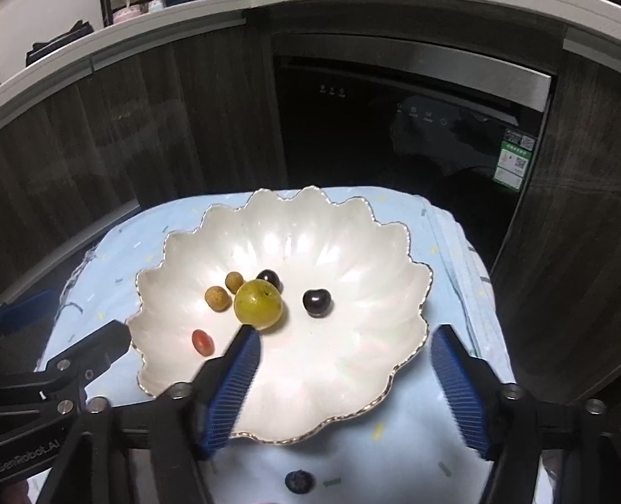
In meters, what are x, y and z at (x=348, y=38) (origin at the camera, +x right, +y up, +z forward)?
(0.056, 0.366, 0.439)

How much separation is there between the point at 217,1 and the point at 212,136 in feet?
1.072

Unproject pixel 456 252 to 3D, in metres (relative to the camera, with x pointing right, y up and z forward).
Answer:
(0.175, -0.001, 0.344)

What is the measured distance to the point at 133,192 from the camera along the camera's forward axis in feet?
2.042

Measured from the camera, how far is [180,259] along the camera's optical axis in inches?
13.15

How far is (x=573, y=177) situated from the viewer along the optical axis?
0.276 metres

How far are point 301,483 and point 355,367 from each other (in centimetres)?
11.3

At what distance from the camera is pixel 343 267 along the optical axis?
338 mm

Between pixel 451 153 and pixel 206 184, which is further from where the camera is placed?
pixel 206 184

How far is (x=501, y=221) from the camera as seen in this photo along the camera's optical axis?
0.406m

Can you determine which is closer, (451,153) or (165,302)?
(165,302)

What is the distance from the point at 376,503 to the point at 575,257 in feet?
1.321

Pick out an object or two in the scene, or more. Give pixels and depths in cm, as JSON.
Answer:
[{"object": "green fruit", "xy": [257, 304], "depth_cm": 27.9}, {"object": "white scalloped bowl", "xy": [341, 366], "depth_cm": 26.3}, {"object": "blueberry", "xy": [299, 481], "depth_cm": 19.0}]

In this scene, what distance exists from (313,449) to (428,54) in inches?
19.30

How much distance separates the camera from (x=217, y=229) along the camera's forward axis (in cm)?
36.1

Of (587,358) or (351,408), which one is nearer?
(351,408)

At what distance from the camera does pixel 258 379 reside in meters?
0.266

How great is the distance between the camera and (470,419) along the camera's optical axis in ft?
0.232
